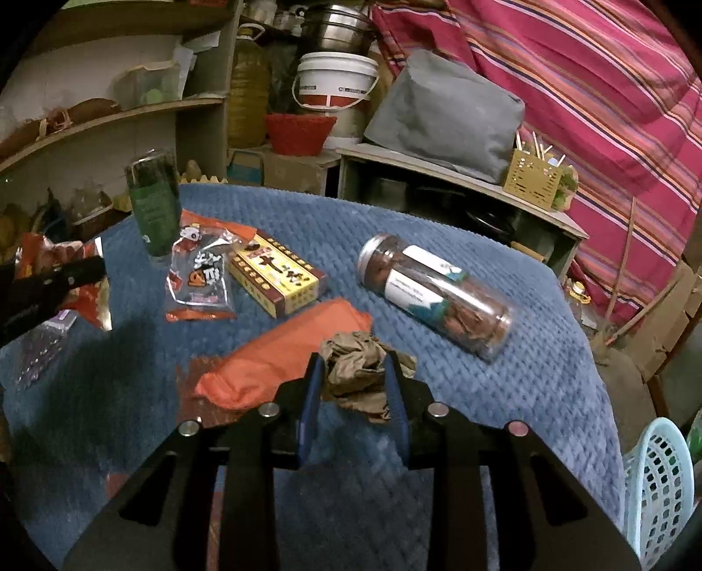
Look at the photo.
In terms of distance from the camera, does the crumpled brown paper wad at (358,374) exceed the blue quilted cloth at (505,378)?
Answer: no
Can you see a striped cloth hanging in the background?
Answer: Yes, a pink cloth with stripes hangs at the back right.
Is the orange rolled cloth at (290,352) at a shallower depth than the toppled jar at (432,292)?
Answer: yes
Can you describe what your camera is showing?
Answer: My black gripper reaches over a blue-covered surface with snack packets, a yellow box, an orange item, a crumpled brown wad, a jar on its side and a green container, with cluttered shelves and a striped pink cloth behind.
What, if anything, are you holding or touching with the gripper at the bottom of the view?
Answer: A crumpled brown wad appears at the tips of my two jaws, but I can't tell for sure whether they are gripping it.
